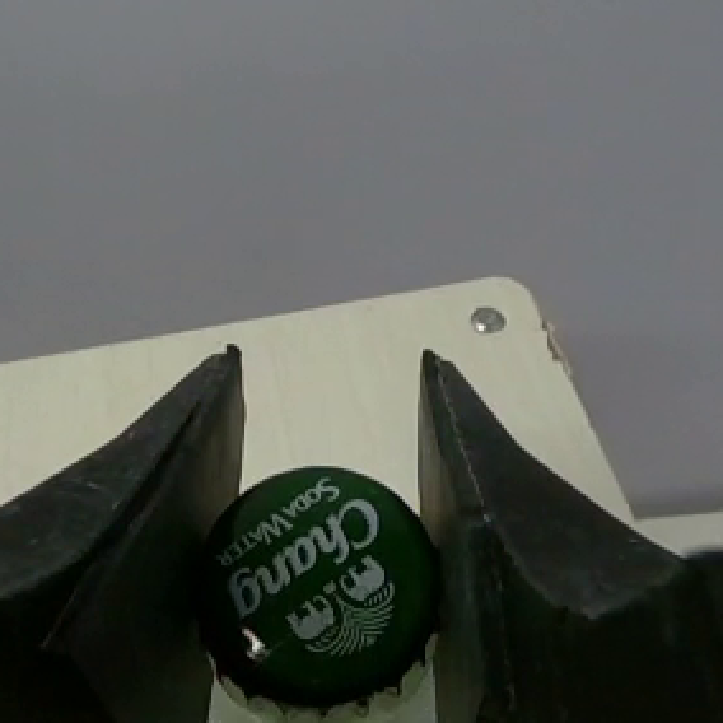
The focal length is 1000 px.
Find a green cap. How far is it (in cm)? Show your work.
Position in the image: (319, 604)
Edges: (318, 469), (318, 708)
Span in pixels = 708 - 469 = 239 px
Actual span ~ 2.6 cm
Distance = focal length * actual span / span in pixels = 1000 * 2.6 / 239 = 10.9 cm
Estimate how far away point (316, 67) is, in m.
0.397
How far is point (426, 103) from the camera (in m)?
0.415
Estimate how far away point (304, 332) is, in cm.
35.1
